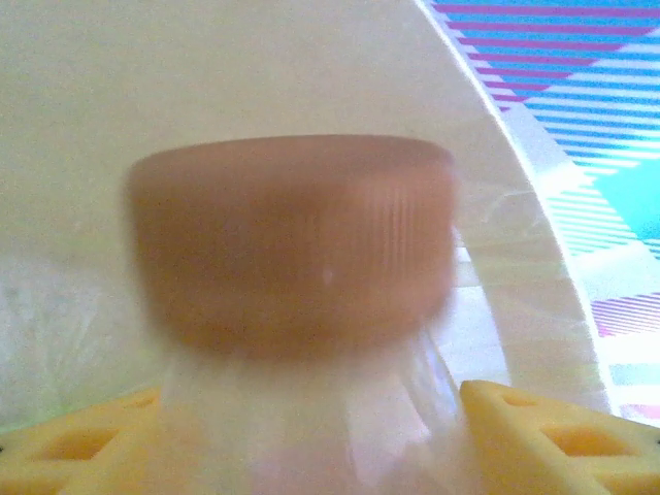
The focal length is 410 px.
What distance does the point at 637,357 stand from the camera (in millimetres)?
494

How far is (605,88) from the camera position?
0.224m

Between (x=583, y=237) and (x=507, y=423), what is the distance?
0.324 m

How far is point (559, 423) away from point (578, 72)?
22.1 cm

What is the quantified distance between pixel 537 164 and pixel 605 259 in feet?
0.449

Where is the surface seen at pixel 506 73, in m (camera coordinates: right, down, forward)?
(0.106, -0.101, 0.232)

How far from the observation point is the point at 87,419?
71 millimetres

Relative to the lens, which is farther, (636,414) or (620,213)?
(636,414)

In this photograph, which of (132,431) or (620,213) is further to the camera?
(620,213)

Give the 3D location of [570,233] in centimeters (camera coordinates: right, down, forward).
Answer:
(20.5, -1.3, 33.4)

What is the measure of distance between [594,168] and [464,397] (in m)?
0.254

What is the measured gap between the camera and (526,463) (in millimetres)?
65

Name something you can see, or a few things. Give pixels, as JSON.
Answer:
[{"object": "brownish-orange cap", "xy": [294, 242]}, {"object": "clear bottle", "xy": [309, 413]}]

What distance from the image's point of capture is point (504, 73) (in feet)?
0.763

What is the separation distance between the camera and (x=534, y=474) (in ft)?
0.204

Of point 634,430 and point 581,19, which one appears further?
point 581,19

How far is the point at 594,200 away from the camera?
0.296 meters

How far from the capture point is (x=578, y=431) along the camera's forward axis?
0.231 feet
